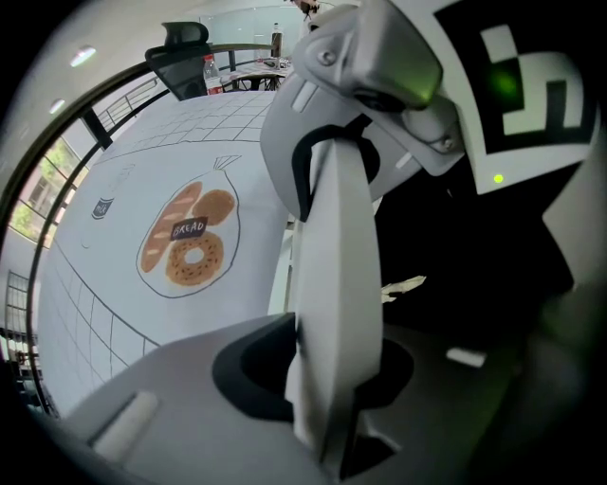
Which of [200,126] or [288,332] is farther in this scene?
[200,126]

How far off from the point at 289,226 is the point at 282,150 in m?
0.086

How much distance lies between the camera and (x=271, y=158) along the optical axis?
79 millimetres

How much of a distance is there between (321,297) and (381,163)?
0.295ft

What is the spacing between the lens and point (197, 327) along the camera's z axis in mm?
99

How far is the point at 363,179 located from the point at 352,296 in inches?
2.89

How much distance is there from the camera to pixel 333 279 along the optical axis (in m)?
0.065

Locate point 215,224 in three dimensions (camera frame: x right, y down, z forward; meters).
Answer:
(-0.098, -0.019, 0.139)

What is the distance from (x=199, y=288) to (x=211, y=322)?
0.109 ft

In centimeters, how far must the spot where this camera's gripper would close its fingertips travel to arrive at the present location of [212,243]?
11.7

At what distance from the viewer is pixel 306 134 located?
65 millimetres

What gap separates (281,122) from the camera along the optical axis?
0.198ft

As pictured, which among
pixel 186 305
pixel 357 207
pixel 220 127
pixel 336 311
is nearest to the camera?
pixel 336 311

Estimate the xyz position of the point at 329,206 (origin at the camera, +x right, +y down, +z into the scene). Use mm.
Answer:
(15, -23, 89)

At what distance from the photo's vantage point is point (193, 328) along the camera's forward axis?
9.7cm

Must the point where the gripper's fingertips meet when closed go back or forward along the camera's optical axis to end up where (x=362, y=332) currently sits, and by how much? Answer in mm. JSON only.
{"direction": "back", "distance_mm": 57}

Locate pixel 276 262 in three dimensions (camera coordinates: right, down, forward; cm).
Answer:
(-2.9, 2.0, 13.3)

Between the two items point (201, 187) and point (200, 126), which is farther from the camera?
point (200, 126)

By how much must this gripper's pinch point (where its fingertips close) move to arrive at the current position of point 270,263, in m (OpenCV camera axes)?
(-0.042, -0.033, 0.022)

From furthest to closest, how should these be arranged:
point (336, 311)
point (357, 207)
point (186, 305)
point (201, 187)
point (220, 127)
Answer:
point (220, 127)
point (201, 187)
point (186, 305)
point (357, 207)
point (336, 311)

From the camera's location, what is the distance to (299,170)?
86mm

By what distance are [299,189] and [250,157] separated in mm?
142

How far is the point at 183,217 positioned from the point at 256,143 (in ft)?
0.520

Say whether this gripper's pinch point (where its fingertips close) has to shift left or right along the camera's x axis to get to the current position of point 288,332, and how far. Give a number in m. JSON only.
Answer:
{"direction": "left", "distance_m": 0.020}

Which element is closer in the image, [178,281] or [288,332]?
[288,332]

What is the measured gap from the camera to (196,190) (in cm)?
15.2

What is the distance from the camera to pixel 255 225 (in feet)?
0.473
